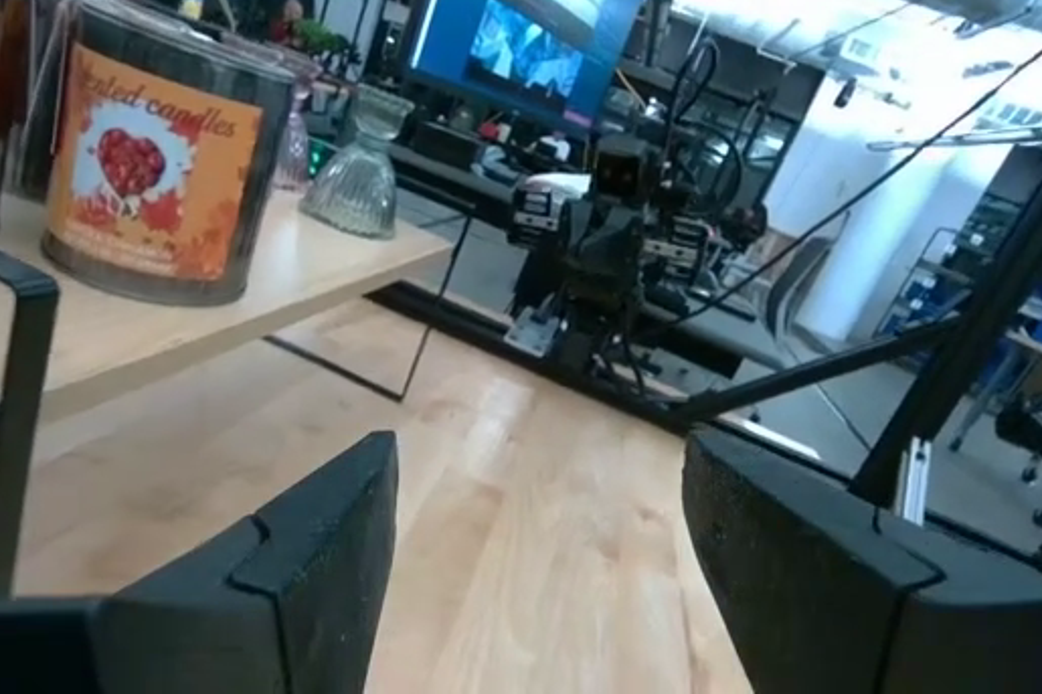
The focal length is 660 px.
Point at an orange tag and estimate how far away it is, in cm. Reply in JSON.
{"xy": [156, 136], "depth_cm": 21.6}
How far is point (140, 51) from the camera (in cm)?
20.9
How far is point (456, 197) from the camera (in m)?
1.098
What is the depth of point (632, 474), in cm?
60.9
